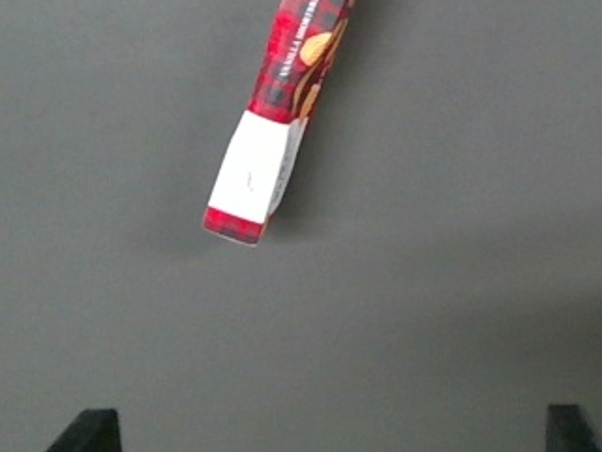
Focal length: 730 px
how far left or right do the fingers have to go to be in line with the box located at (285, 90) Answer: 5.0 centimetres to the left
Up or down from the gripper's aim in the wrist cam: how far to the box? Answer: 5.6 centimetres up
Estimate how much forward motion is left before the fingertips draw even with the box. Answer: 33.5 centimetres
